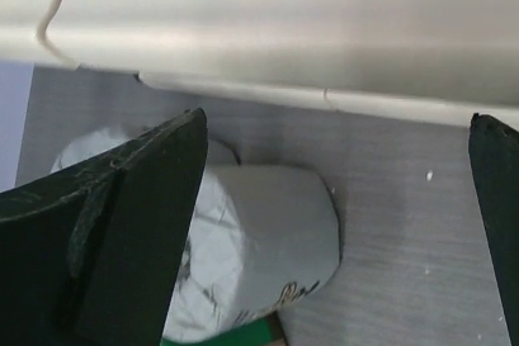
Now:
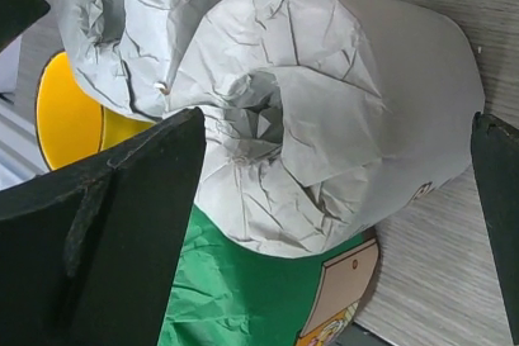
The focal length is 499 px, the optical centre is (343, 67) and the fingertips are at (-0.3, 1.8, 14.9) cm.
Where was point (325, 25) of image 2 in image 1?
[209, 193]
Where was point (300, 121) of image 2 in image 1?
[197, 249]
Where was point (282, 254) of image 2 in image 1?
[194, 338]
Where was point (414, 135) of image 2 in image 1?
[272, 250]
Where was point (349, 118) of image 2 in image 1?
[223, 244]
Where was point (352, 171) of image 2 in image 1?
[227, 275]
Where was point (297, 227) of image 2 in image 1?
[201, 317]
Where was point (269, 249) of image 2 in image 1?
[187, 336]
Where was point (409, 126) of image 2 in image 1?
[263, 245]
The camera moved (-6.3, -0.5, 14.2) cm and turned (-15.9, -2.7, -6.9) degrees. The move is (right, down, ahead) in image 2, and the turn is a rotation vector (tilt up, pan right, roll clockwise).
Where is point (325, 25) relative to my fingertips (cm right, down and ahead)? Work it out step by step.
Match in image 1: (209, 193)
Lens distortion: small
Corrected for the turn = (209, 193) rotated by (15.9, 2.7, 6.9) degrees = (232, 37)
Parallax in x = 232 - 325 = -93 px
Pixels from centre = 232 - 343 = -111 px
Depth = (focal length · move right - pixels from centre · move ahead) / parallax = (499 · (-6.3) - (-111) · 14.2) / (-93) = (-3143.7 - (-1576.2)) / (-93) = -1567.5 / (-93) = 16.9 cm
Right of the camera = (x - centre x) · depth / focal length = (325 - 343) · 16.9 / 499 = -0.6 cm
Down from the camera = (y - centre y) · depth / focal length = (25 - 67) · 16.9 / 499 = -1.4 cm
Offset = (right, down, depth) - fingertips = (-0.6, -1.4, 16.9) - (-0.3, 1.8, 14.9) = (-0.3, -3.2, 2.0) cm
Would closing now pinch that exact spot? no
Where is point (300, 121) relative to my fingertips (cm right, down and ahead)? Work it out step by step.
Match in image 1: (197, 249)
Lens distortion: small
Corrected for the turn = (197, 249) rotated by (15.9, 2.7, 6.9) degrees = (218, 86)
Parallax in x = 218 - 300 = -82 px
Pixels from centre = 218 - 343 = -125 px
Depth = (focal length · move right - pixels from centre · move ahead) / parallax = (499 · (-6.3) - (-125) · 14.2) / (-82) = (-3143.7 - (-1775)) / (-82) = -1368.7 / (-82) = 16.7 cm
Right of the camera = (x - centre x) · depth / focal length = (300 - 343) · 16.7 / 499 = -1.4 cm
Down from the camera = (y - centre y) · depth / focal length = (121 - 67) · 16.7 / 499 = 1.8 cm
Offset = (right, down, depth) - fingertips = (-1.4, 1.8, 16.7) - (-0.3, 1.8, 14.9) = (-1.1, 0.0, 1.8) cm
Would closing now pinch that exact spot? maybe
